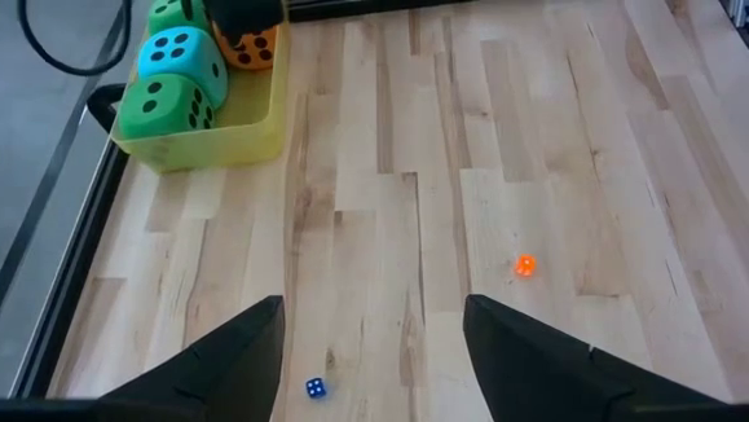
Operator: Tell me which way, left or right, the TCP should go for the blue small die located at column 316, row 390. Format: JSON
Robot: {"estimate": "left"}
Operator: How far laterally do the gripper fingers have to travel to be aligned with the orange small die located at column 525, row 263 in inches? Format: JSON Use signs: + is right.
Robot: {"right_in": 6.1}
Operator: If the end effector travels 5.9 inches straight along where it's pointed, does it stop short of the orange small die located at column 525, row 263? Format: JSON
Robot: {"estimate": true}
Operator: Estimate the vertical offset, in the tool frame, from the end-effector axis to the blue small die located at column 316, row 390. Use inches. Format: JSON Positive means down.
Robot: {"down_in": 7.2}
